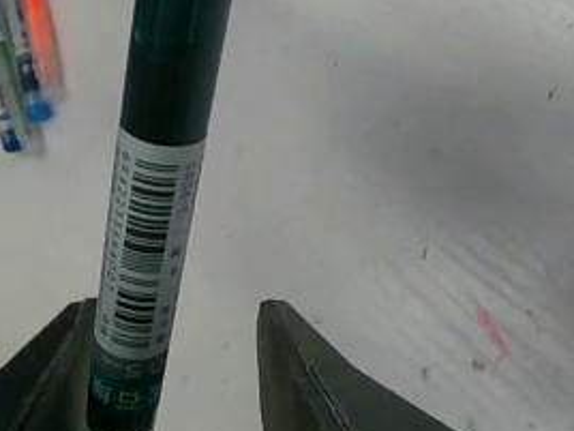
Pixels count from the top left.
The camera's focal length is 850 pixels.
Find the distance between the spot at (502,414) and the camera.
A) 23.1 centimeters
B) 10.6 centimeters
A
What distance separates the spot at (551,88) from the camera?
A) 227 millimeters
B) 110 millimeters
A
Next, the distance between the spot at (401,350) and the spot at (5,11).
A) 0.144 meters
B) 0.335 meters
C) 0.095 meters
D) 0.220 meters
D
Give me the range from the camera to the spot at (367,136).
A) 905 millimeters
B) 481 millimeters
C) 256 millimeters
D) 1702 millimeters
C
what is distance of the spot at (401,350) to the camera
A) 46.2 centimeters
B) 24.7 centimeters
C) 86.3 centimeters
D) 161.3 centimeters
B
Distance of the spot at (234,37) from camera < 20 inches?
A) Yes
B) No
A
